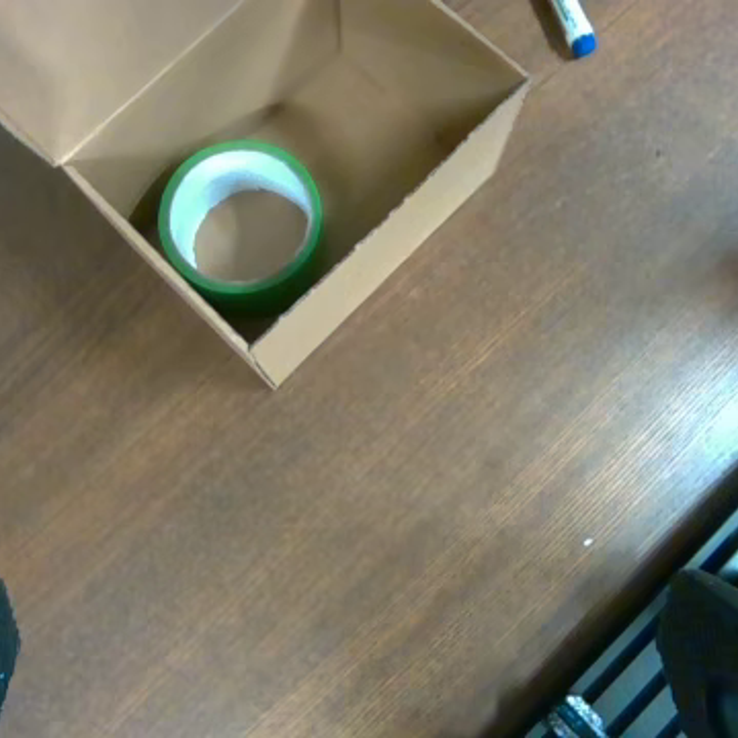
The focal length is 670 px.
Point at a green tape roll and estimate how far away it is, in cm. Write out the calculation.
Location: (236, 167)
Edge pixels: (232, 312), (249, 143)
Apparent size = √((249 − 232)² + (312 − 143)²) = 170 px
Actual size ≈ 9.4 cm
Depth = focal length × actual size / apparent size = 670 × 9.4 / 170 = 37.0 cm
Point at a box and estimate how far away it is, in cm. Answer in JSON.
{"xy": [124, 83], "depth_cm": 32.8}
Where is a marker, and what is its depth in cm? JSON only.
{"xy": [579, 31], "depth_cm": 41.7}
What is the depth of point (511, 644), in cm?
36.5
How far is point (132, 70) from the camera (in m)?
0.327
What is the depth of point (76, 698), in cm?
36.6
